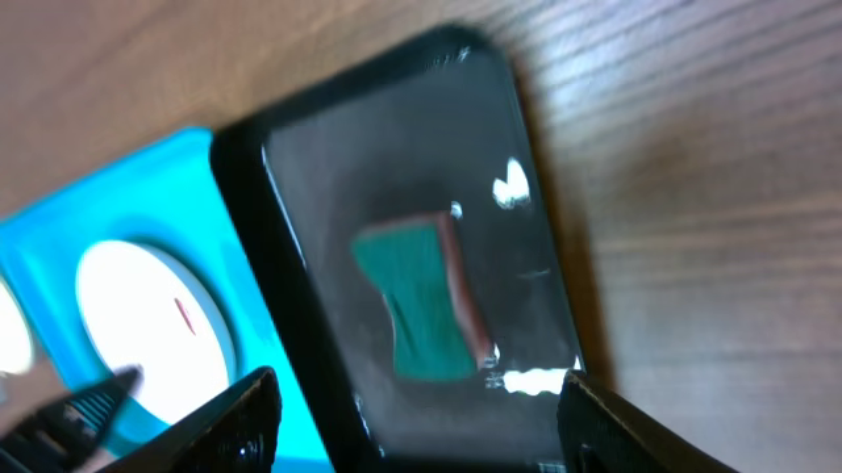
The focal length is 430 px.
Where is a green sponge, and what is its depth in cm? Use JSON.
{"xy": [399, 255], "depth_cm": 26.7}
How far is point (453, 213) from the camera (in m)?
0.243
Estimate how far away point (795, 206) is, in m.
0.180
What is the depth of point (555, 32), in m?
0.196
